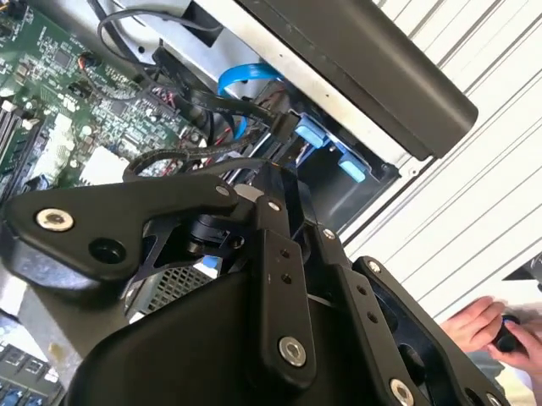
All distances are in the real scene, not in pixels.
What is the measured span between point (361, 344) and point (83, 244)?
65 mm

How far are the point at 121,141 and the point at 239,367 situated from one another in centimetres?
30.7

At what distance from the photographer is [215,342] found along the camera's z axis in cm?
6.9

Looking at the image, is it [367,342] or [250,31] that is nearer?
[367,342]

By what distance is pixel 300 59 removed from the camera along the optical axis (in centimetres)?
15.2

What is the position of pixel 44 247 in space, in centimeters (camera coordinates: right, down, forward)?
(-4.3, 0.9, 6.4)

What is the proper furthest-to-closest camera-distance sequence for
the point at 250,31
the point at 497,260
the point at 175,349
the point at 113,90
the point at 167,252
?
the point at 497,260 > the point at 113,90 > the point at 250,31 > the point at 167,252 > the point at 175,349

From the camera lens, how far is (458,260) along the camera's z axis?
393mm

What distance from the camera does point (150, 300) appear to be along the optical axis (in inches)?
9.46

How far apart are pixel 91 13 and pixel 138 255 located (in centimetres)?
30.4

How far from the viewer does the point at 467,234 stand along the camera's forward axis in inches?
14.82

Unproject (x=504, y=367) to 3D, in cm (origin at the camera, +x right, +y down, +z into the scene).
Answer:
(54.1, 38.3, 76.5)

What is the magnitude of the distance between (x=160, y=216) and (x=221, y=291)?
0.026m

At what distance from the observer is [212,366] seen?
0.212ft

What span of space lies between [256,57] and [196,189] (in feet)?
0.477

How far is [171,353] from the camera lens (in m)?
0.063

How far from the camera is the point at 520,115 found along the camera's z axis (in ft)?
1.038

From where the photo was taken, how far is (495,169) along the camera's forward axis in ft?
1.119

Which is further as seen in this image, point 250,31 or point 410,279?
point 410,279

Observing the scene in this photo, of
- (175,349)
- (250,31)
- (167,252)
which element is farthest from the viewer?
(250,31)

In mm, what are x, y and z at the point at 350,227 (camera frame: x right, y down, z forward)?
(46, 15, 193)

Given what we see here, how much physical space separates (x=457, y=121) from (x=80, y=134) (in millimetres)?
320
